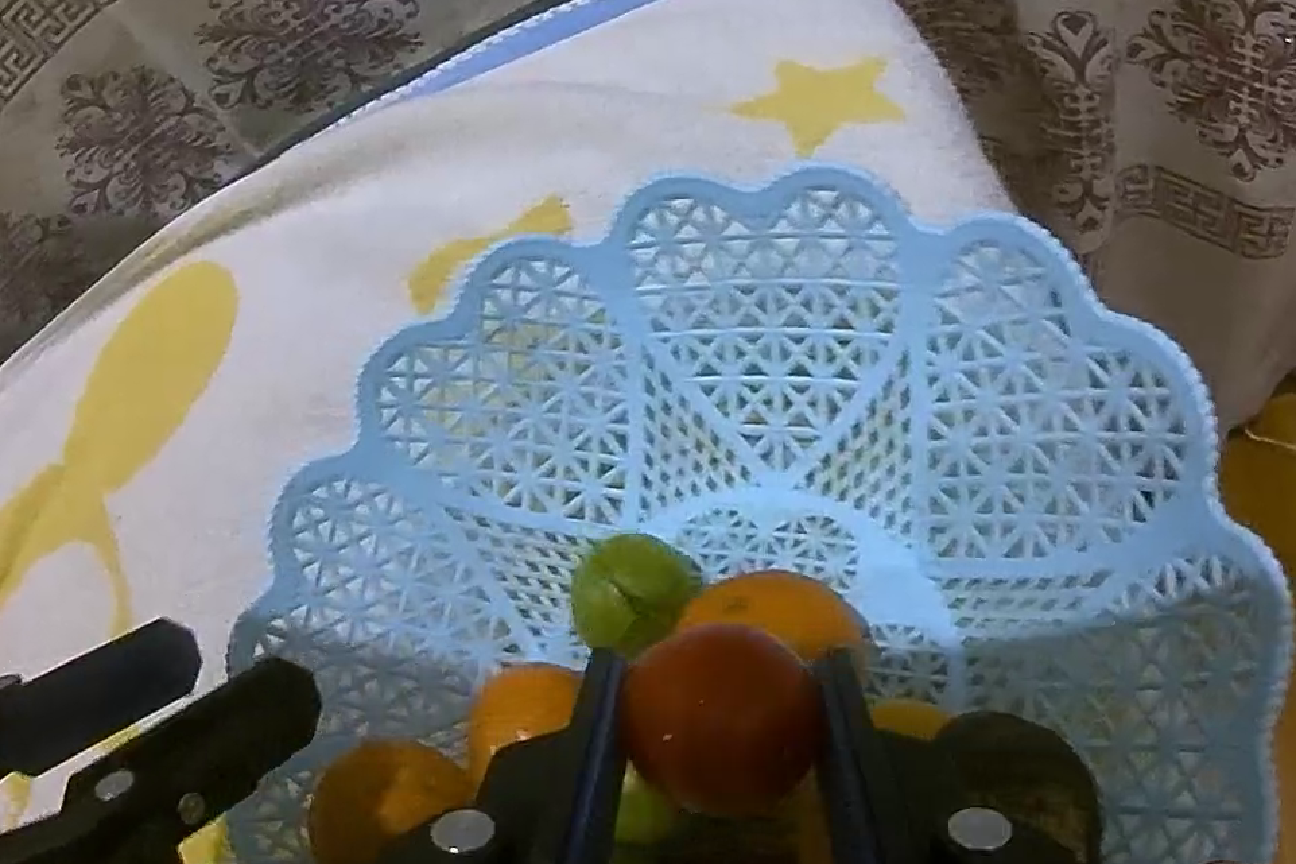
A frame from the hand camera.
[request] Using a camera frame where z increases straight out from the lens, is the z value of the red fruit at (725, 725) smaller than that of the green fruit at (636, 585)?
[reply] yes
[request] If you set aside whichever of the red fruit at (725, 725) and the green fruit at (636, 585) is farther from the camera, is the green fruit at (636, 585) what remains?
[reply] no
